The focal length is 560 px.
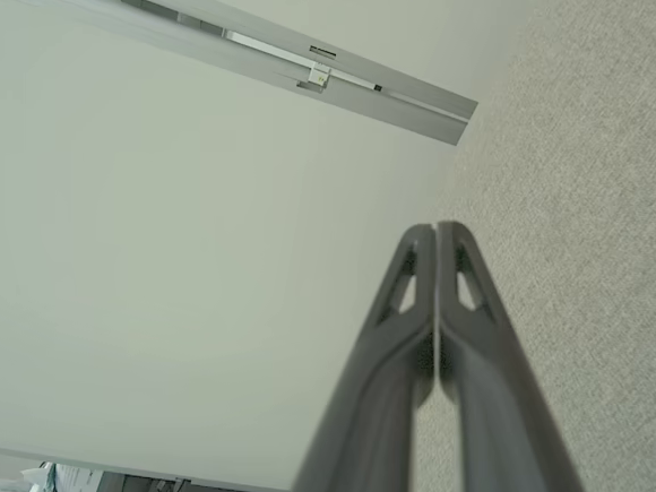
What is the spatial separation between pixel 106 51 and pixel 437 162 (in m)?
0.481

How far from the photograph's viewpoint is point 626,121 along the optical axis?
9.11 inches

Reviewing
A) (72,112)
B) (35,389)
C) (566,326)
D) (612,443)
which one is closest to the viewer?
(612,443)

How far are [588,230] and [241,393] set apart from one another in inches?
41.55

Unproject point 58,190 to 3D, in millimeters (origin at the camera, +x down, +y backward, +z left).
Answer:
(-87, -918, 407)

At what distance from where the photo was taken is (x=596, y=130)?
0.253m

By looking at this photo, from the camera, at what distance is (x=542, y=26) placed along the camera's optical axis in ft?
1.151

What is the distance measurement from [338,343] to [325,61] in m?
0.560

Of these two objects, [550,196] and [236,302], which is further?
[236,302]

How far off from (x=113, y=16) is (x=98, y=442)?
0.954 meters

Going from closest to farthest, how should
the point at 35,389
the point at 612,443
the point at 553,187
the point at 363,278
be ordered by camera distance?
the point at 612,443 < the point at 553,187 < the point at 363,278 < the point at 35,389

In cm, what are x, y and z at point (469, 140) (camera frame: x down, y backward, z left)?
(-8.5, -44.0, -11.5)

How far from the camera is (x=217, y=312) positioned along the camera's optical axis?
1.068 meters

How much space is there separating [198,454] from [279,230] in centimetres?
66.6

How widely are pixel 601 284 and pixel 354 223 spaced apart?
0.706 metres

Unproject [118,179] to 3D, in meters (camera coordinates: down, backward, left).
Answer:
(-0.103, -0.898, 0.313)

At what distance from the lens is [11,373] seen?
1196mm

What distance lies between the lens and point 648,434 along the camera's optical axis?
0.617 feet

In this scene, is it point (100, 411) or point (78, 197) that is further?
point (100, 411)

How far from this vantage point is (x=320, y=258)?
97.5 cm

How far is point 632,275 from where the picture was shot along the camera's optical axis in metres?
0.208

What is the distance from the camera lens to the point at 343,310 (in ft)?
3.448

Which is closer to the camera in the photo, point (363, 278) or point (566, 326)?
point (566, 326)
